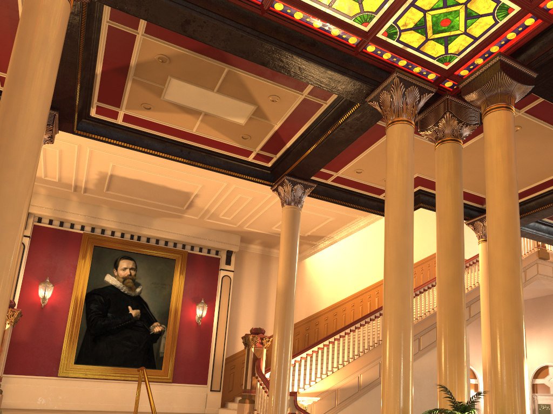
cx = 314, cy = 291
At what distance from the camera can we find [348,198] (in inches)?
383

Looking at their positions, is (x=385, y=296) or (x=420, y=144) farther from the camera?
(x=420, y=144)

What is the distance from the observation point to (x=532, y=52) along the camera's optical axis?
5594 millimetres

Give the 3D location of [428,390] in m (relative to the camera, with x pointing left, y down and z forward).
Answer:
(-2.75, 2.36, 11.08)

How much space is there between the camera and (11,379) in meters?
10.2

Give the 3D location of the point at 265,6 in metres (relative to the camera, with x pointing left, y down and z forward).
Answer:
(0.57, -3.13, 5.16)

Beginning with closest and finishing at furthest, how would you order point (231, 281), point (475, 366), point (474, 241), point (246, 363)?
point (246, 363) < point (231, 281) < point (475, 366) < point (474, 241)

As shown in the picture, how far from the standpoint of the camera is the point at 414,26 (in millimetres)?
5423

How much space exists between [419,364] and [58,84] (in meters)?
8.92

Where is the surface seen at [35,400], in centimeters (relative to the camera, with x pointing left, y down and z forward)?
(606, 241, 1030)

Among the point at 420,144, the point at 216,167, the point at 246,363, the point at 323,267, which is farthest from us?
the point at 323,267

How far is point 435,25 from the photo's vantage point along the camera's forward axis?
5386mm

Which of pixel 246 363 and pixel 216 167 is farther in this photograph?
pixel 246 363

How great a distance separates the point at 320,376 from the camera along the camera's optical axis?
35.4 feet

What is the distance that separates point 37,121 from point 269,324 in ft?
33.0

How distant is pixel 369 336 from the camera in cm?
1286

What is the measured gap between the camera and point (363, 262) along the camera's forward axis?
15.6m

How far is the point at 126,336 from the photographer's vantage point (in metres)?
11.4

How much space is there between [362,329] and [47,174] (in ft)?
24.5

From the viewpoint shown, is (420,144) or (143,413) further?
(143,413)

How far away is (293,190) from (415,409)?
579cm

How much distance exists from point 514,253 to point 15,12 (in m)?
6.38

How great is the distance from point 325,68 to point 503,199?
2.66 meters
